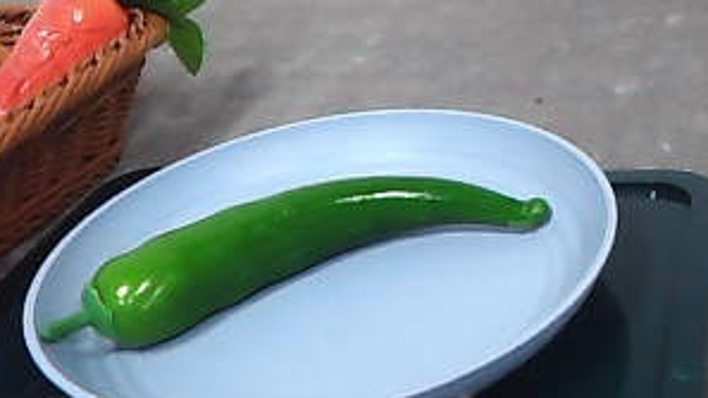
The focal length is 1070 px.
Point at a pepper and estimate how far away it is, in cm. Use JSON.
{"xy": [151, 294], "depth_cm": 35.3}
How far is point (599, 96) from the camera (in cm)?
49.0
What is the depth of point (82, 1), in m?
0.462
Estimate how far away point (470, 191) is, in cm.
39.4
